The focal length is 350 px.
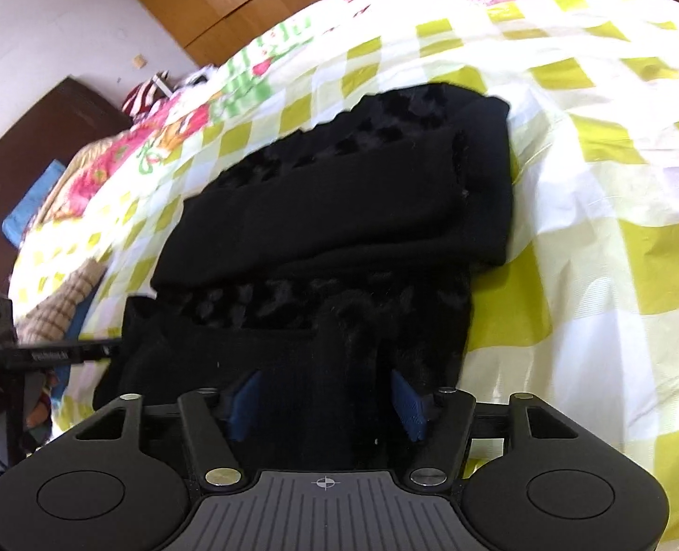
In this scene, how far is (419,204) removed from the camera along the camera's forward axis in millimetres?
201

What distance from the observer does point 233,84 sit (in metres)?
0.771

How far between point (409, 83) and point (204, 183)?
0.317 m

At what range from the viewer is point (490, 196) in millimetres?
191

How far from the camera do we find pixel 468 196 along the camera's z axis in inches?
7.60

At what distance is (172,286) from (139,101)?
1658 millimetres

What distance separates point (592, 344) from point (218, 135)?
625 mm

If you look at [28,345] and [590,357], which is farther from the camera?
[28,345]

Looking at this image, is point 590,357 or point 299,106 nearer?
point 590,357

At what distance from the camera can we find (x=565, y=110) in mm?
206

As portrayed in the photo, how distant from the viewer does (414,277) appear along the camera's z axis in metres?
0.195

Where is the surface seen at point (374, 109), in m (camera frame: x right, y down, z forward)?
(0.036, -0.169, 0.327)

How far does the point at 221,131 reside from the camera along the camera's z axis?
0.579 metres

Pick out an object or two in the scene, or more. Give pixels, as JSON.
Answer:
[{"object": "dark wooden board", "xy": [31, 145]}]

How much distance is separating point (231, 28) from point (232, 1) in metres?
0.206

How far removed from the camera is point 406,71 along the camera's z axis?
1.123 ft

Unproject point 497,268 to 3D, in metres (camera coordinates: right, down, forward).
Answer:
(0.089, -0.005, 0.182)

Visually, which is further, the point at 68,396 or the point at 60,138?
the point at 60,138
